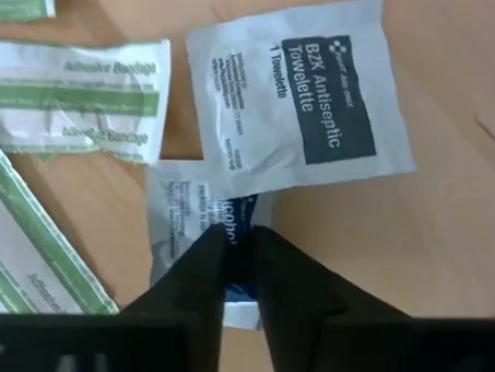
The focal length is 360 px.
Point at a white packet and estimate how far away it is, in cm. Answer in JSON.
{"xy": [303, 127], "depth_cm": 8.4}
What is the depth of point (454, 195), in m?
0.08
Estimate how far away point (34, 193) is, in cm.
8.6
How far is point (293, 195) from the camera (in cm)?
8.4
